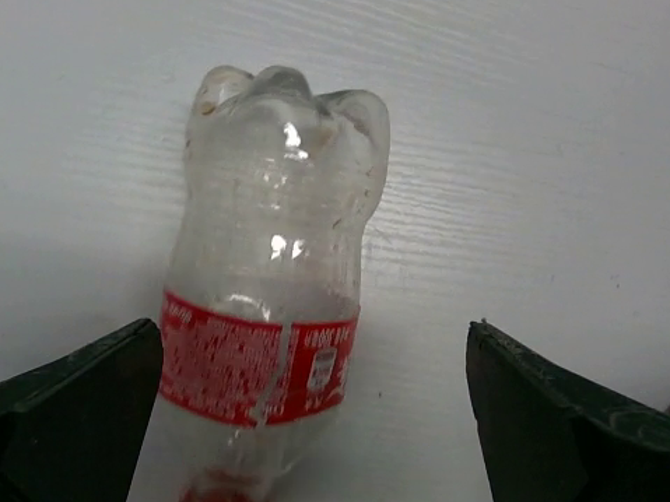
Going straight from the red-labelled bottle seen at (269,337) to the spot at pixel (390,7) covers 0.14 m.
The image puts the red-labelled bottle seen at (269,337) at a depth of 0.15 m.
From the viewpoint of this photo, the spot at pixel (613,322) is 0.23 m away.
